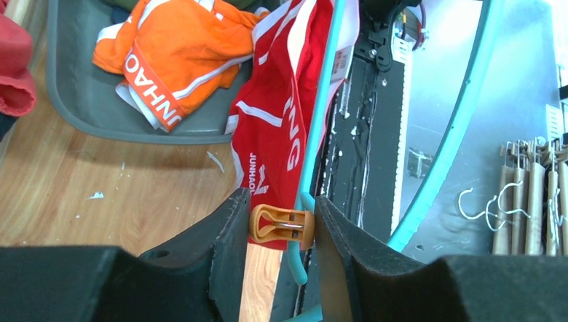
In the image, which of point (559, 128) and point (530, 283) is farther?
point (559, 128)

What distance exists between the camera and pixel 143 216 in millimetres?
358

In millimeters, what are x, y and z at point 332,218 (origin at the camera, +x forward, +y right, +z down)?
(107, 16, 20)

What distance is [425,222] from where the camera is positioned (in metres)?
0.48

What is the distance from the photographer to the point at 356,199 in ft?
1.48

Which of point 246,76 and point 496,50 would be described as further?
point 496,50

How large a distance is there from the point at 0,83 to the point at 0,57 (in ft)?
0.09

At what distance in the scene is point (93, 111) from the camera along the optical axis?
1.175ft

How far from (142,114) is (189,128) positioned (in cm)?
5.7

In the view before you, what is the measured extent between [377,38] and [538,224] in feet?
1.26

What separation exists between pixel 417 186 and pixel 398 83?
174 millimetres

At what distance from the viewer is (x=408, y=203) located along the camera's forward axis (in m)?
0.47

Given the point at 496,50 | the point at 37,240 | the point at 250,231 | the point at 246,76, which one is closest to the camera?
the point at 250,231

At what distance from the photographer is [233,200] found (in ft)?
0.42

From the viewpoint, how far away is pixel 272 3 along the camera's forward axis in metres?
0.43

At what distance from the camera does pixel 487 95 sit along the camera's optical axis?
59.0cm

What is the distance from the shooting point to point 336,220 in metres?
0.11

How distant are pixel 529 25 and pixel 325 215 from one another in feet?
2.77

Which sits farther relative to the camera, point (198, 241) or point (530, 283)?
point (198, 241)

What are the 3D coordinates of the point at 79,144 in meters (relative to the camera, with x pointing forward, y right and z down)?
(0.353, -0.232, -0.019)

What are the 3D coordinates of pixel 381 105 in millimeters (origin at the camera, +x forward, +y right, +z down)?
(501, 156, -89)

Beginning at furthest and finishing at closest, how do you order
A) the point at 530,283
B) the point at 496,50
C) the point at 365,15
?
the point at 496,50 → the point at 365,15 → the point at 530,283

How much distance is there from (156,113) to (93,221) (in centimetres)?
13.7
